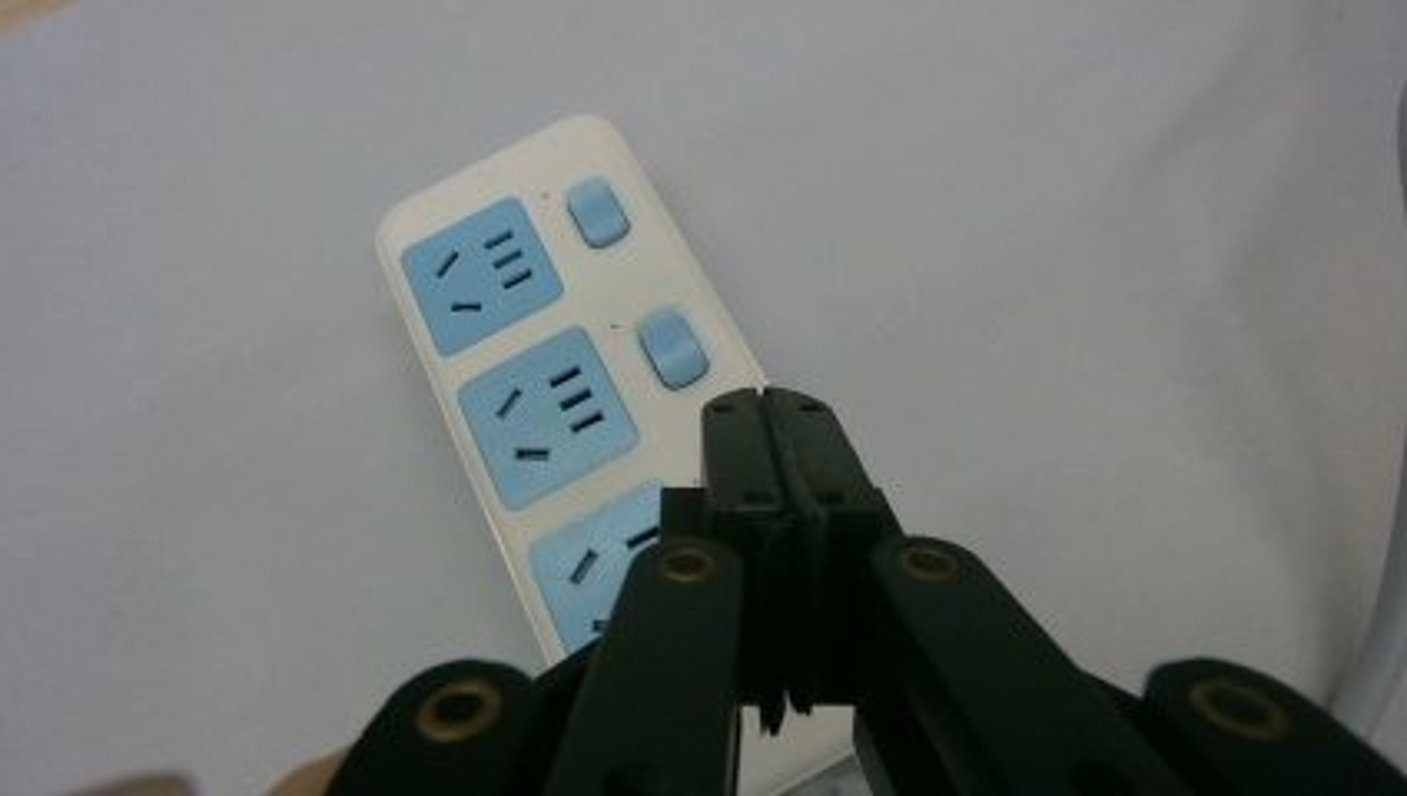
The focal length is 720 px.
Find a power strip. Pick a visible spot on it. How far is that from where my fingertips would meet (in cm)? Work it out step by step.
Where the fingertips would meet: pixel (764, 446), depth ≈ 11.4 cm
Power strip: pixel (516, 379), depth ≈ 16.8 cm
Ahead = object depth − fingertip depth = 16.8 − 11.4 = 5.4 cm
Right of the fingertips ≈ -5.3 cm
Down from the fingertips ≈ -1.2 cm
Straight-line distance = √(ahead² + right² + down²) = √(5.4² + (-5.3)² + (-1.2)²) = 7.7 cm
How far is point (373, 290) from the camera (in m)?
0.214
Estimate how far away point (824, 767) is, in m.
0.133
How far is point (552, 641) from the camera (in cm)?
15.0
